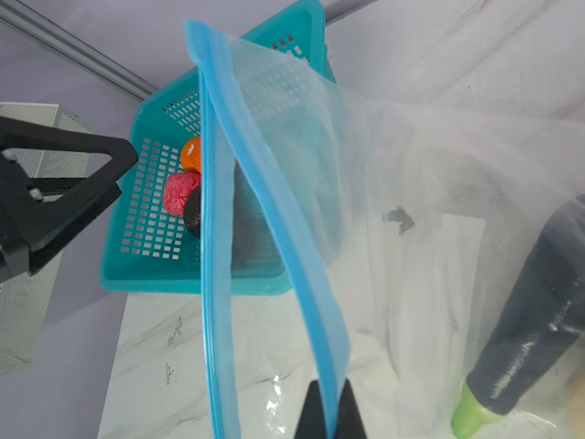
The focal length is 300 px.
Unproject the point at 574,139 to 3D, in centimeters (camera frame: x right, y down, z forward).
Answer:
(21.7, -5.7, 20.8)

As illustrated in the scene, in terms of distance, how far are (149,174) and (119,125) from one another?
24.5cm

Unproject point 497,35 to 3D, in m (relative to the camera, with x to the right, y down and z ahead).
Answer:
(0.193, -0.162, 0.264)

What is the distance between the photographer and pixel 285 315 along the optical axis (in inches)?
13.66

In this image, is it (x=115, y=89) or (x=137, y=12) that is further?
(x=115, y=89)

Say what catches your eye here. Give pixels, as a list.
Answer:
- dark eggplant [553,301]

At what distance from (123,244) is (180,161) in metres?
0.149

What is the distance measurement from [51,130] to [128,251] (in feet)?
0.978

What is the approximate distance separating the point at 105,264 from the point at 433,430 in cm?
42.4

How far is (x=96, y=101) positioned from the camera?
2.055ft

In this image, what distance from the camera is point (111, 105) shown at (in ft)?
2.118

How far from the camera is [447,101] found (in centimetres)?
28.0

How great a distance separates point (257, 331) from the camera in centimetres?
37.0

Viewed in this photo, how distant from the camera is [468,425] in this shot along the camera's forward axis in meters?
0.209

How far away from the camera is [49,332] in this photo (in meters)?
0.558

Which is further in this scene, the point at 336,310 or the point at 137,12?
the point at 137,12

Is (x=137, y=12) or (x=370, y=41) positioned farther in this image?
(x=137, y=12)

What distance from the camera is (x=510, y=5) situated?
0.859 ft
